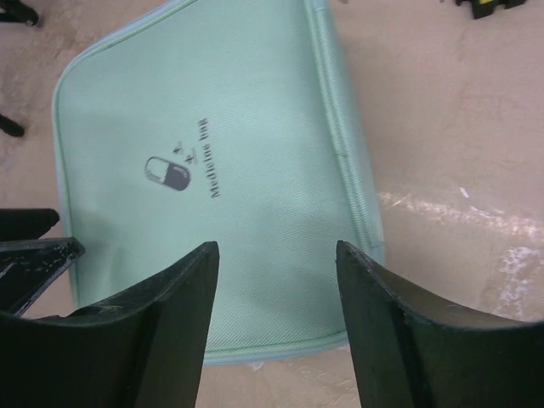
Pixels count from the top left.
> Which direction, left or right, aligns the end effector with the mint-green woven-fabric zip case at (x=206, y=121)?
Left
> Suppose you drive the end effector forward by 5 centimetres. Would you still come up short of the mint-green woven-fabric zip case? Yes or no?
Yes
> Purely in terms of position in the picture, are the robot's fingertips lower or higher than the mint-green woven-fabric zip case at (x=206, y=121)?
Lower
